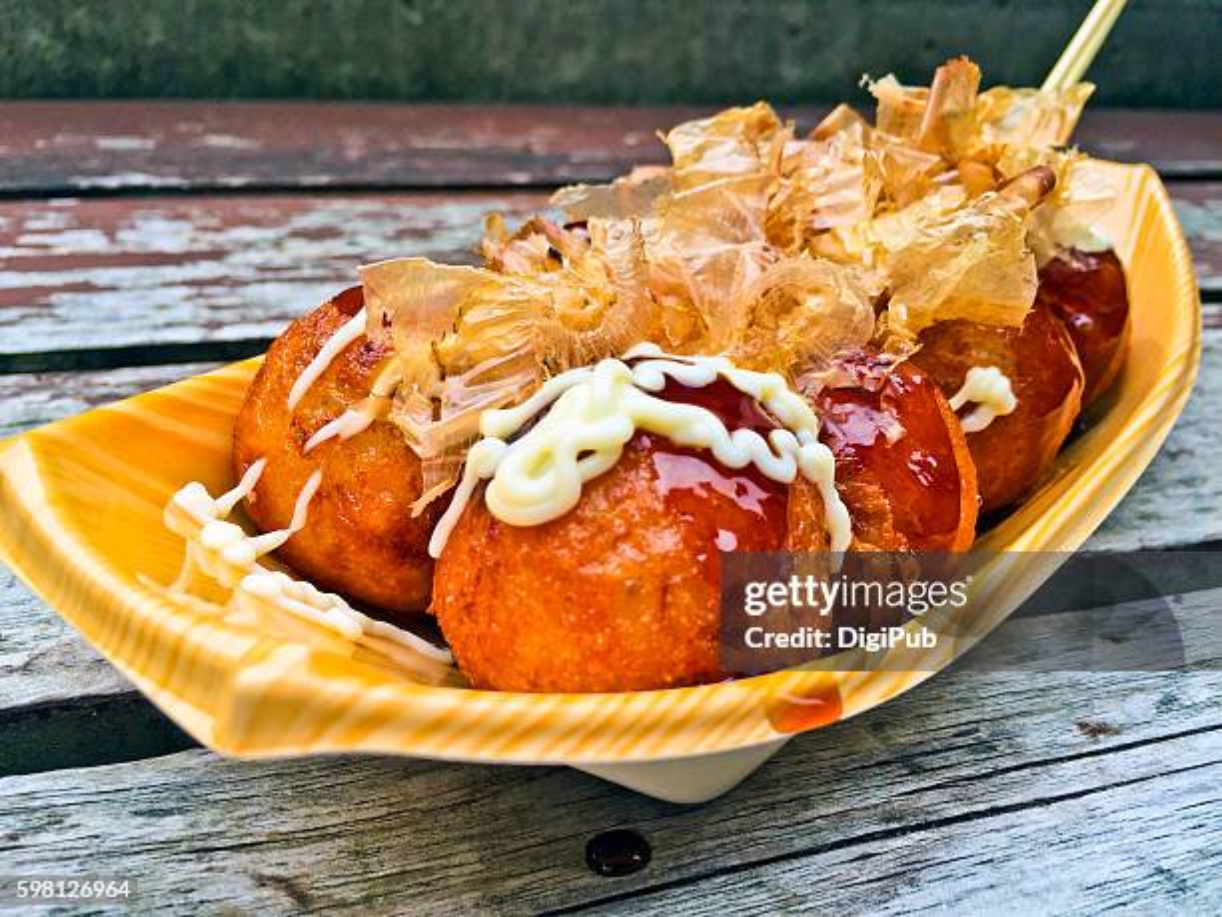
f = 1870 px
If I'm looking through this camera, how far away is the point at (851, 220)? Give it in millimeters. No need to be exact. 264 millimetres
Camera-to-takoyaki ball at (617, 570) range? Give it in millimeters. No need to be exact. 197 millimetres
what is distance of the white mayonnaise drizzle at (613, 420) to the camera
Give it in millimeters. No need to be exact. 200 millimetres
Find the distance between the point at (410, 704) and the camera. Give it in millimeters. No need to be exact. 182 millimetres
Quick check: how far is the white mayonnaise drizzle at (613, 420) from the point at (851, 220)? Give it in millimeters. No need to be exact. 79 millimetres
